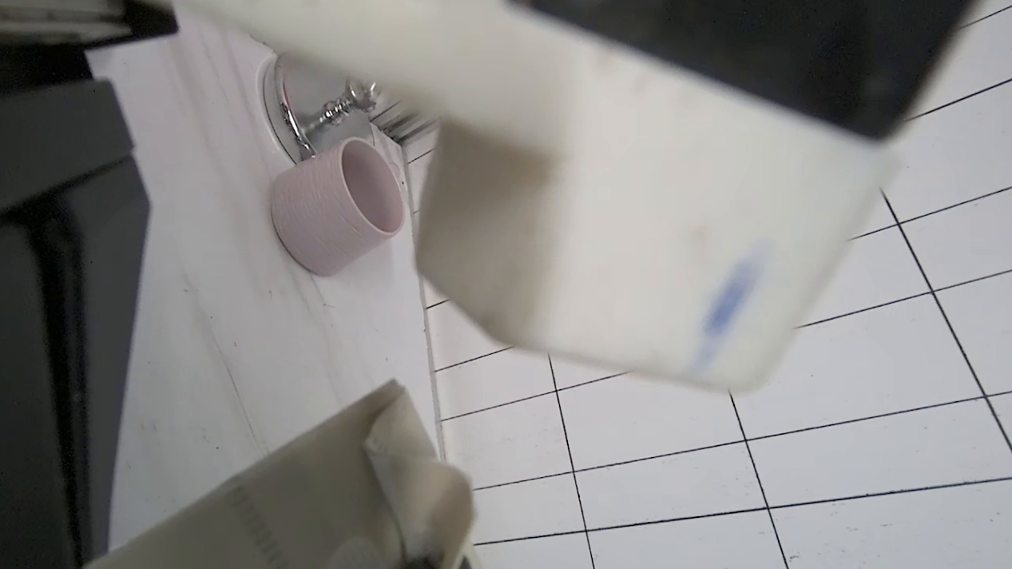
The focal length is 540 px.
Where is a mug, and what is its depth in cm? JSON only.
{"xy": [338, 204], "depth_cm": 46.1}
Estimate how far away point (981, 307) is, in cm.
41.4
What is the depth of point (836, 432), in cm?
44.4
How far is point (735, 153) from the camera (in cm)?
3.8
